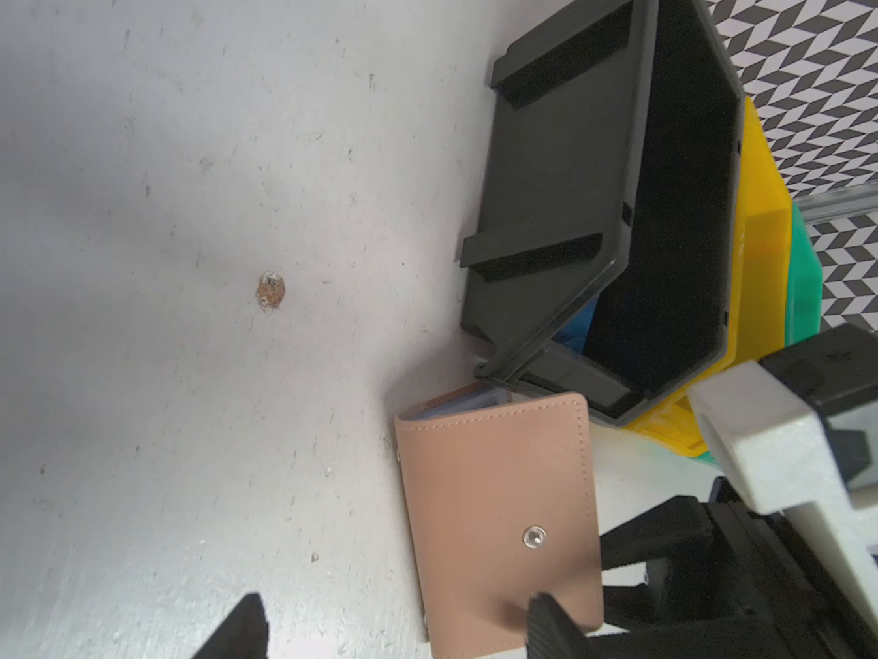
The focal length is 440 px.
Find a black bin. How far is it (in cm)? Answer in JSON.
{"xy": [609, 194], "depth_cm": 16.0}
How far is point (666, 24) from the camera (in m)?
0.20
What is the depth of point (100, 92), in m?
0.13
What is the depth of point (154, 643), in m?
0.14
